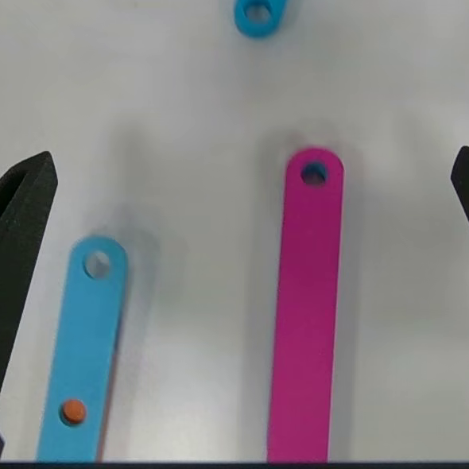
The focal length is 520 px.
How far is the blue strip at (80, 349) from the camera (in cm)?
17.6
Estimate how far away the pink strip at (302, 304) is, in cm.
16.7
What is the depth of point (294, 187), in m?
0.173
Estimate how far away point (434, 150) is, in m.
0.184
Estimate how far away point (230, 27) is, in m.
0.193
